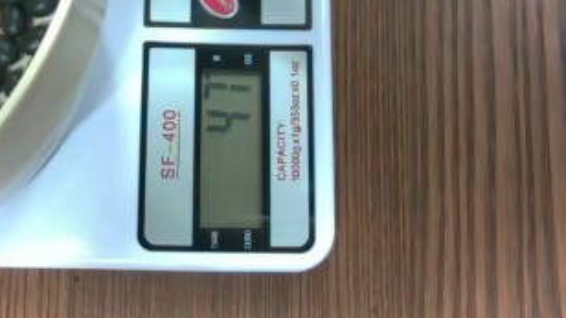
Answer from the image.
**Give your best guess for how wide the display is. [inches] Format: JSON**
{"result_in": 0.8}

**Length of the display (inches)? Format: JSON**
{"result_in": 2.0}

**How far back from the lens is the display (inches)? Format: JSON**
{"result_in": 7.7}

